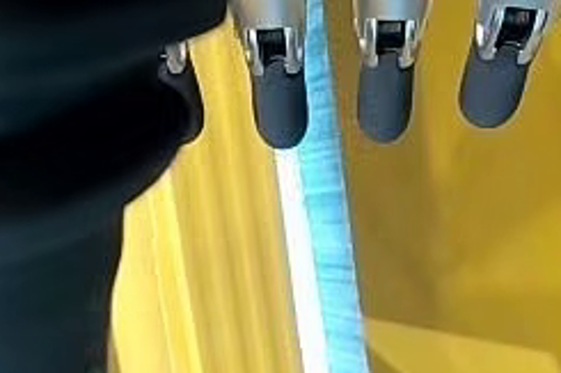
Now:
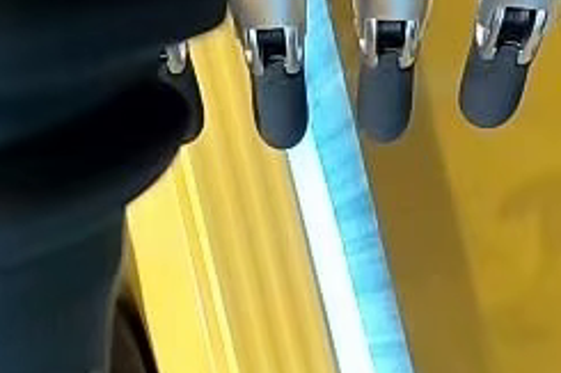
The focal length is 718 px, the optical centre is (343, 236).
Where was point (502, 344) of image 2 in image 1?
[441, 180]
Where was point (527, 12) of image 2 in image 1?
on the gripper
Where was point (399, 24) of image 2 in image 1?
on the gripper
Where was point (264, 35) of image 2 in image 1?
on the gripper
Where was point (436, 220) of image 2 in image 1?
hidden
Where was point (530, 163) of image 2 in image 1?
out of view
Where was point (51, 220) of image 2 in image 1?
on the gripper
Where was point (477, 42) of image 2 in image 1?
on the gripper
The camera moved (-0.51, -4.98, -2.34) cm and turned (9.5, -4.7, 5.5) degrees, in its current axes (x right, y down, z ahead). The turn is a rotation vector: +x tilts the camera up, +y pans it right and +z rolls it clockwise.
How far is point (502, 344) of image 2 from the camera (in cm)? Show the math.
Match in image 1: (441, 180)
Lens distortion: small
Without the rotation = (441, 180) rotated by (-9.5, 4.7, -5.5) degrees = (502, 287)
Disparity in y = 287 − 344 = -57 px
Pixels from centre = 287 − 236 = 51 px
Depth = (focal length × move down − pixels from centre × move ahead) / disparity = (718 × (-4.98) − 51 × (-2.34)) / (-57) = (-3575.64 − (-119.34)) / (-57) = -3456.3 / (-57) = 60.6 cm
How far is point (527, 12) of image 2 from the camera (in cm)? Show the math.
Match in image 1: it moves with the camera, so can't triangulate
Estimated depth ≈ 13.8 cm
